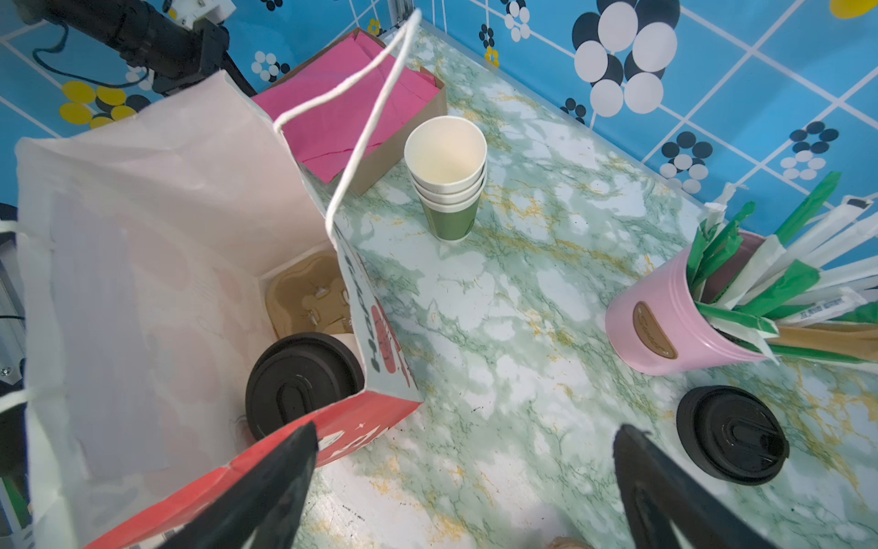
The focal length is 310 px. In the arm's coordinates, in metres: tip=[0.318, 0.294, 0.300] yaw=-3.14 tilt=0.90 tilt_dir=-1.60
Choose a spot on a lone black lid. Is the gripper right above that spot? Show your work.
Lone black lid: at (731, 434)
Going straight down, the gripper lands at: (448, 428)
Gap right in the picture ≈ 0.291 m
Gap up in the picture ≈ -0.003 m
Picture right, in the arm's axes = (cos(yaw), sin(yaw)) = (cos(-3.14), sin(-3.14)) = (-1.000, -0.002)
Picture up, in the arm's axes = (-sin(yaw), cos(yaw)) = (0.002, -1.000)
Move = gap right × picture right + gap up × picture up = 0.291 × (-1.000, -0.002) + (-0.003) × (0.002, -1.000) = (-0.291, 0.002) m
Goal = tip + move = (0.318, 0.294) + (-0.291, 0.002) = (0.027, 0.296) m
Distance to move = √((-0.291)² + 0.002²) = 0.291 m
Lined up (within 0.02 m)? 0.291 ≥ 0.02, so no
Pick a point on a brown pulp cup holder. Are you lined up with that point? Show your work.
Brown pulp cup holder: at (309, 295)
Going straight down, the gripper lands at: (448, 428)
Gap right in the picture ≈ -0.185 m
Gap up in the picture ≈ 0.145 m
Picture right, in the arm's axes = (cos(yaw), sin(yaw)) = (cos(-3.14), sin(-3.14)) = (-1.000, -0.002)
Picture up, in the arm's axes = (-sin(yaw), cos(yaw)) = (0.002, -1.000)
Move = gap right × picture right + gap up × picture up = -0.185 × (-1.000, -0.002) + 0.145 × (0.002, -1.000) = (0.185, -0.145) m
Goal = tip + move = (0.318, 0.294) + (0.185, -0.145) = (0.503, 0.149) m
Distance to move = √(0.185² + (-0.145)²) = 0.235 m
Lined up (within 0.02 m)? 0.235 ≥ 0.02, so no
